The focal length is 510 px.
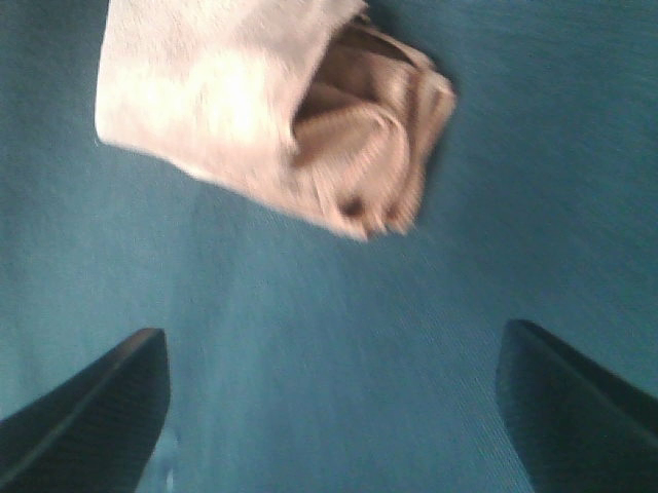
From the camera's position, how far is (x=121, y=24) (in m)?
0.300

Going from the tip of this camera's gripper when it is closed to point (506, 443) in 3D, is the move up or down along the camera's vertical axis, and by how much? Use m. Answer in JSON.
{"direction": "down", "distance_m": 0.076}

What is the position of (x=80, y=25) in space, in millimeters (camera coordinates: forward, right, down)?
(334, -160, -131)

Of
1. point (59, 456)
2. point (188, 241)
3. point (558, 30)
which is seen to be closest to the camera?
point (59, 456)

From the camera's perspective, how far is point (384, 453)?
0.939ft

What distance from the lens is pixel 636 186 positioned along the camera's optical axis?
0.223 metres

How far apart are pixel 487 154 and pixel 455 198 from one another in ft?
0.084

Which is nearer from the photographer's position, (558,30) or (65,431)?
(65,431)

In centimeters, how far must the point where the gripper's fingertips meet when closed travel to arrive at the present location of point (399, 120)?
15.3

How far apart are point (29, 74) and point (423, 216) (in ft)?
0.948

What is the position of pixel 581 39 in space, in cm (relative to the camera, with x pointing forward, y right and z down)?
(22.2, 10.8, -8.1)

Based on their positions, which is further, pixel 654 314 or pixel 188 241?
pixel 188 241

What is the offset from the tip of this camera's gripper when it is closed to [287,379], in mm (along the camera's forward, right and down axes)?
(186, -25, 58)

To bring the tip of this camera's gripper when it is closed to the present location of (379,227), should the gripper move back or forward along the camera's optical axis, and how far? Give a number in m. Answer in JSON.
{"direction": "forward", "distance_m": 0.146}

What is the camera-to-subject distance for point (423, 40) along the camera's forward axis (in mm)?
249

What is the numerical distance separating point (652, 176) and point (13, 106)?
1.293 feet

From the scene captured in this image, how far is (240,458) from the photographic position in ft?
1.083

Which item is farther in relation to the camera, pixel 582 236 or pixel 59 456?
pixel 582 236

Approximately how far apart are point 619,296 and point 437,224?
0.086 meters

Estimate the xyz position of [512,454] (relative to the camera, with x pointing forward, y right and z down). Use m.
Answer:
(0.258, 0.091, 0.112)

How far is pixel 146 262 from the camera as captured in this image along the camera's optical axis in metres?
0.336

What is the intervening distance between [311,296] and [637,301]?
0.524 feet

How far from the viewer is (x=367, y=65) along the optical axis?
0.830 feet

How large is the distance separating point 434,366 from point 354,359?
45 millimetres

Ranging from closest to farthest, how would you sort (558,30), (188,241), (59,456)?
(59,456) → (558,30) → (188,241)

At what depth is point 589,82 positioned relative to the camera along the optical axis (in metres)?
0.224

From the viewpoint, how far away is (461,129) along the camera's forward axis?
0.248 meters
